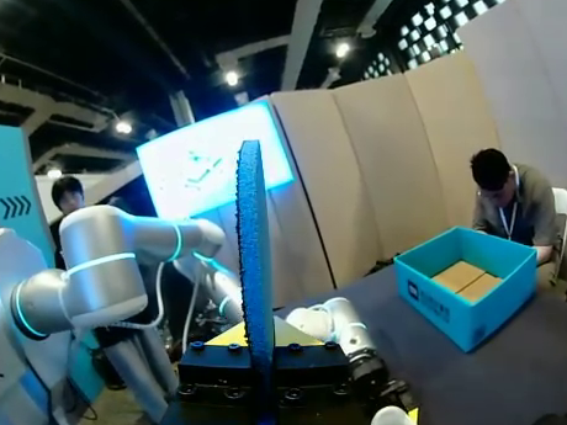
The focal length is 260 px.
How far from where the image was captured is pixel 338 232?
2.14 metres

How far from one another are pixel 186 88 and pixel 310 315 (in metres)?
5.29

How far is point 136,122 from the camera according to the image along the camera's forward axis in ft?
15.44

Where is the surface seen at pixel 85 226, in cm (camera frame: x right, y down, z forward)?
(-29.5, 1.7, 30.7)

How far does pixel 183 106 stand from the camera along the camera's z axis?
469.9cm

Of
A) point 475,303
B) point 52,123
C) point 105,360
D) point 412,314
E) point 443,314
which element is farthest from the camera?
point 52,123

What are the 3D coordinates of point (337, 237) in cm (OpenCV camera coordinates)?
(44.8, 20.3, 213.2)

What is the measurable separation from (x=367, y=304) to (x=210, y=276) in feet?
1.72

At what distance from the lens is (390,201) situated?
236.1 centimetres

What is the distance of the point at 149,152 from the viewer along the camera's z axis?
5.517ft

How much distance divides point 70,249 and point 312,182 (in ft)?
6.02

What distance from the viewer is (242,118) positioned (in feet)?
5.89

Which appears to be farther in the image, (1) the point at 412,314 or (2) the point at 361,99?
(2) the point at 361,99

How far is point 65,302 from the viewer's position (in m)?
0.27

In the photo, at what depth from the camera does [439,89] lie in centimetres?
191.1

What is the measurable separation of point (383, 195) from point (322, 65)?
166.76 inches

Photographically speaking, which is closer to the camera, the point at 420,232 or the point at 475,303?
the point at 475,303

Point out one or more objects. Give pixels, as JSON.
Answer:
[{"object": "insole", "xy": [250, 229]}]
